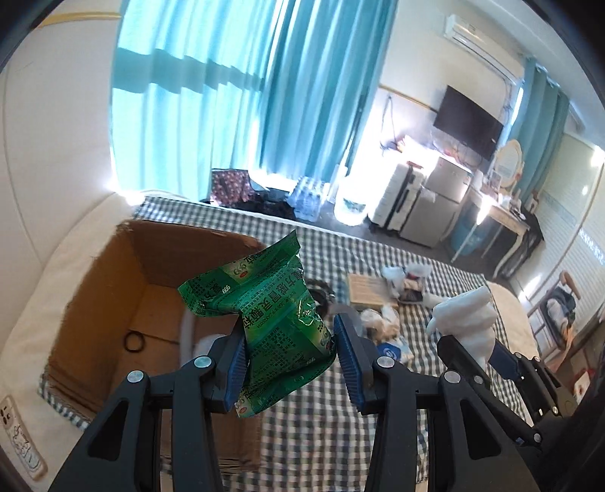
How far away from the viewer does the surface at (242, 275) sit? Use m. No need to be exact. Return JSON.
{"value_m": 0.11}
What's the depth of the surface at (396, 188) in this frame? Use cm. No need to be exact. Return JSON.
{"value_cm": 155}
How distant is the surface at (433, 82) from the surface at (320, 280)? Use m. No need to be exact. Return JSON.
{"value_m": 2.01}
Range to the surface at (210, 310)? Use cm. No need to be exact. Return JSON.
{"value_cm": 11}
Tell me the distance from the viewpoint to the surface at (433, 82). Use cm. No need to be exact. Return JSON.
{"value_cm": 123}
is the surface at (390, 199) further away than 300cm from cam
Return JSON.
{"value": false}
